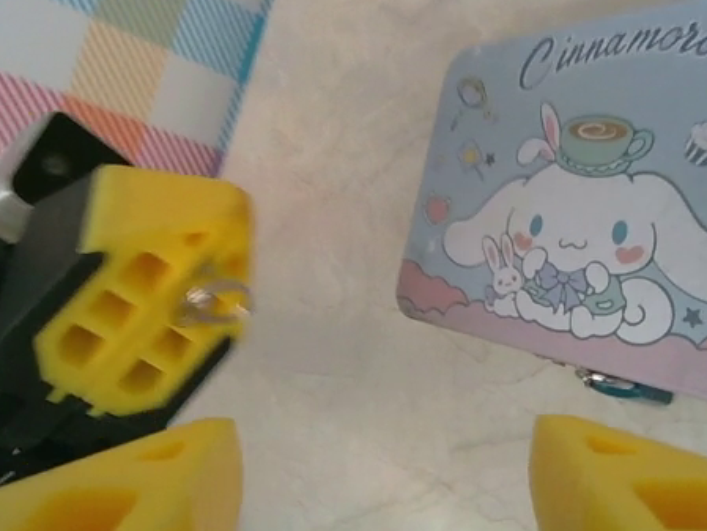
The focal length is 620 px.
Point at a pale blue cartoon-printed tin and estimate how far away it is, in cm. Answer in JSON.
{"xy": [644, 208], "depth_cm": 20.1}
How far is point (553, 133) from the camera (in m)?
0.238
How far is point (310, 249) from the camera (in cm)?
49.3
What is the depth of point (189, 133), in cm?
72.6
